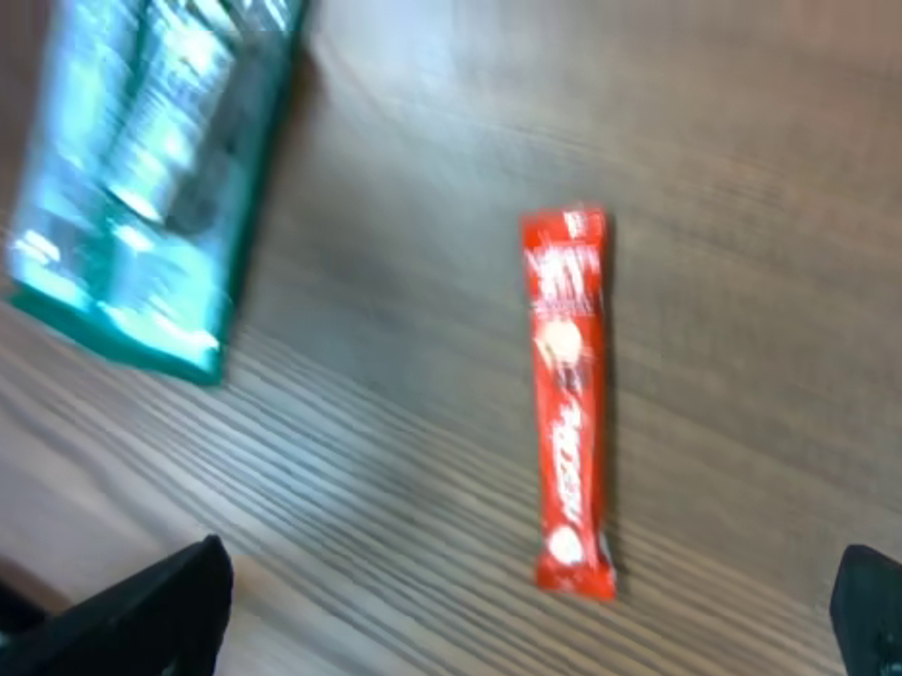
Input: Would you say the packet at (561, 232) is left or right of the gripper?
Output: I'm going with right.
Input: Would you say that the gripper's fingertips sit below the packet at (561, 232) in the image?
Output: Yes.
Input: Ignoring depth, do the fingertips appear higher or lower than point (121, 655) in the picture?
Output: The fingertips are higher in the picture.
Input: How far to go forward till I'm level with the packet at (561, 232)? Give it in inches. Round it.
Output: That'd be 7 inches.
